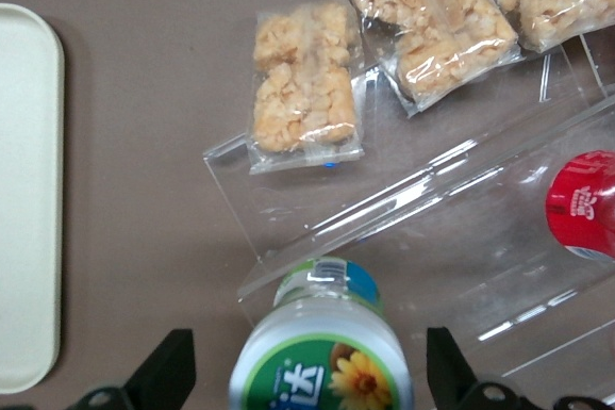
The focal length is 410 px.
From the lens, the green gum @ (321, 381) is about 11.6 cm away.
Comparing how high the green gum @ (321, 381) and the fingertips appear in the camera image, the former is lower.
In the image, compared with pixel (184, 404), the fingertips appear higher.
